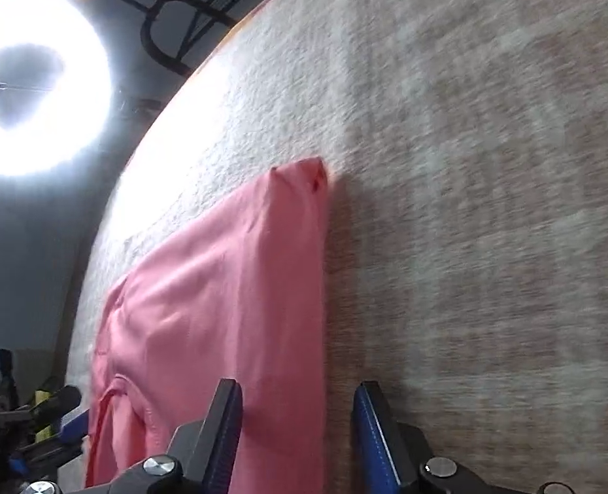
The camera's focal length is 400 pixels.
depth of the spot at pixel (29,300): ~80.3 in
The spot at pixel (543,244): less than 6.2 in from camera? yes
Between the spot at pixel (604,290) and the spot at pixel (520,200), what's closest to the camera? the spot at pixel (604,290)
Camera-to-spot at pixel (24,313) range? ~78.7 in
